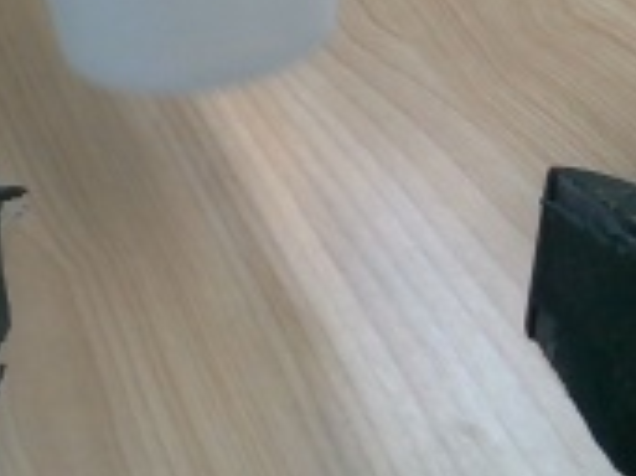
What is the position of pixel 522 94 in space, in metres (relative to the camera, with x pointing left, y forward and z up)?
(-0.056, 0.235, 0.041)

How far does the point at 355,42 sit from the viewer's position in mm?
251

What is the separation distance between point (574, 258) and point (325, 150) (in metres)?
0.14

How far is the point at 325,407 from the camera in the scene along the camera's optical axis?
7.36 inches

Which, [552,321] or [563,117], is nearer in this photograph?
[552,321]

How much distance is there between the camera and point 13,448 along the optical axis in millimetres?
185

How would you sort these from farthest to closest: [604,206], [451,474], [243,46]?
[451,474], [243,46], [604,206]

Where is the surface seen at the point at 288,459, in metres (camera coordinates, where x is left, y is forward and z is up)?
(0.007, 0.181, -0.048)

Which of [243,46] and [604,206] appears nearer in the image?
[604,206]

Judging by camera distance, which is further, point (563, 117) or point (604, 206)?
point (563, 117)

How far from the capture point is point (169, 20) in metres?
0.14

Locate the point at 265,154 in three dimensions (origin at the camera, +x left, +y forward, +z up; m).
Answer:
(0.015, 0.229, 0.024)

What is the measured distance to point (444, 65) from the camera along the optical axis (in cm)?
24.3

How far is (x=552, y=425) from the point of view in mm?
183

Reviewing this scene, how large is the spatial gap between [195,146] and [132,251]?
38mm

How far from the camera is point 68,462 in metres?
0.18

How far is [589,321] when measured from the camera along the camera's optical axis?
9.3cm

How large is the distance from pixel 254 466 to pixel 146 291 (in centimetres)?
5.3

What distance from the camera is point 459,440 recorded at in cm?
18.2

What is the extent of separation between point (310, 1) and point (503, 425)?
0.10 meters

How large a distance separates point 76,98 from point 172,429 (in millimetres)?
115

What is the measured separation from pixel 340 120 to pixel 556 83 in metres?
0.06

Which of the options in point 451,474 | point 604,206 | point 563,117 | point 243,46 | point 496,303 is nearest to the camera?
point 604,206
